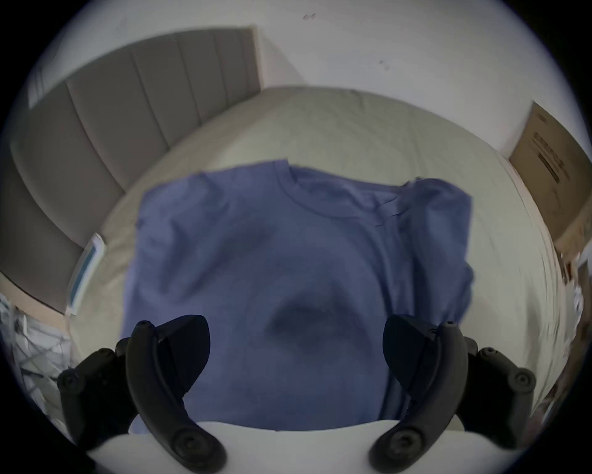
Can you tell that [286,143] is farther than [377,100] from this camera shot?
No

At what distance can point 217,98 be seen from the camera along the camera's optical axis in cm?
43.7

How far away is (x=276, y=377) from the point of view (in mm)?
116

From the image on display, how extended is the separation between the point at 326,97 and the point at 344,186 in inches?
21.01

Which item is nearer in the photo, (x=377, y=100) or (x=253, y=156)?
(x=253, y=156)

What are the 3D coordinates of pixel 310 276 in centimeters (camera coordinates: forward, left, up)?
(16.4, -1.4, -3.7)

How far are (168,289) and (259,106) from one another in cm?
57.6

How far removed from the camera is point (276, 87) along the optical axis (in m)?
0.657

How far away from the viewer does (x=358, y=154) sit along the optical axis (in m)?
0.273

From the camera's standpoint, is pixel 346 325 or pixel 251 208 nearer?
pixel 346 325

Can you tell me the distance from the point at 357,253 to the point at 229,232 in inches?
5.43

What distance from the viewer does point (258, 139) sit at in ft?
1.040

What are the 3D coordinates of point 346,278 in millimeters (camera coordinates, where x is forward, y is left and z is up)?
(161, -48, -39)

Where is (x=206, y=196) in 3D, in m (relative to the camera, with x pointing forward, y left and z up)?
(0.213, 0.121, 0.055)

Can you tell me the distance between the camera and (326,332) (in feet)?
0.451

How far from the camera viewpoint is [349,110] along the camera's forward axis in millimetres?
407

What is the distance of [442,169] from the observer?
260 millimetres

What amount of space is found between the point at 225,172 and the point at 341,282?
0.735 ft

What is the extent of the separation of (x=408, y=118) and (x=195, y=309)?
2.341 ft

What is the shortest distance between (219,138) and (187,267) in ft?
1.060

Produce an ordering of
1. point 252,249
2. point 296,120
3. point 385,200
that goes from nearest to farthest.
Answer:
point 252,249 < point 385,200 < point 296,120

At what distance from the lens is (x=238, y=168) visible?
0.248 m

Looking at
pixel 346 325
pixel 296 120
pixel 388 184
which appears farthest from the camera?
pixel 296 120
